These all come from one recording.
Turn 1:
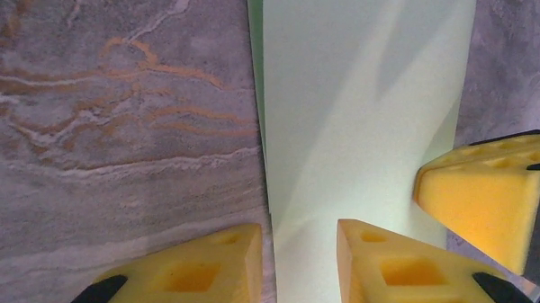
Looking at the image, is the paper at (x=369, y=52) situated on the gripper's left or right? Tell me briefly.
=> Right, no doubt.
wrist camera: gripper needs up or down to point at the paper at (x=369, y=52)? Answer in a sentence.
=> It has to go up to point at the paper at (x=369, y=52).
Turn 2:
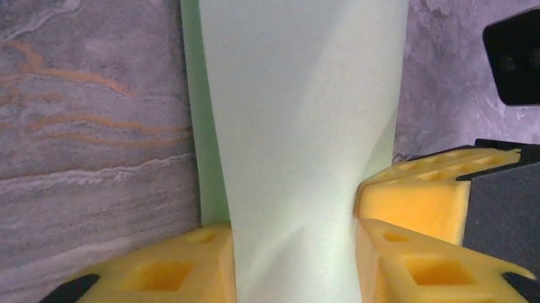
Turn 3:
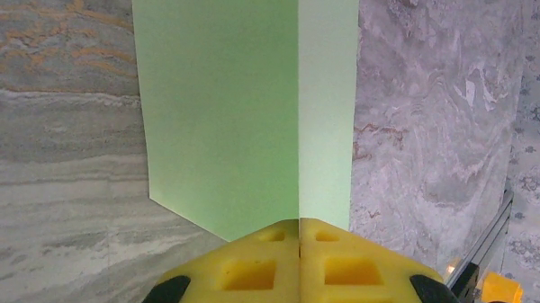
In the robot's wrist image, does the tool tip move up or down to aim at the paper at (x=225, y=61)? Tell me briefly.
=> In the picture, up.
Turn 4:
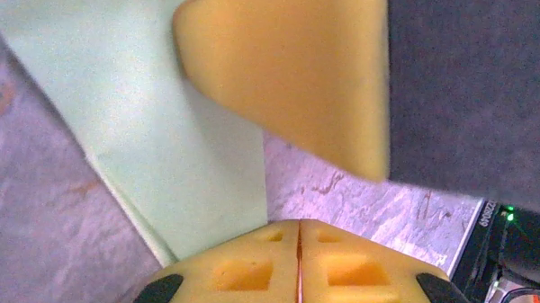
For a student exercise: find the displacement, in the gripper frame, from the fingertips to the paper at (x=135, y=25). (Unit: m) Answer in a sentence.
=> It's 0.028 m left, 0.058 m up and 0.009 m back.
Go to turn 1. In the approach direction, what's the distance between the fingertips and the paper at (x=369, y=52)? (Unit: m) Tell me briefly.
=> About 0.034 m.
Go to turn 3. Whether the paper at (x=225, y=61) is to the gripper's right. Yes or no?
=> No
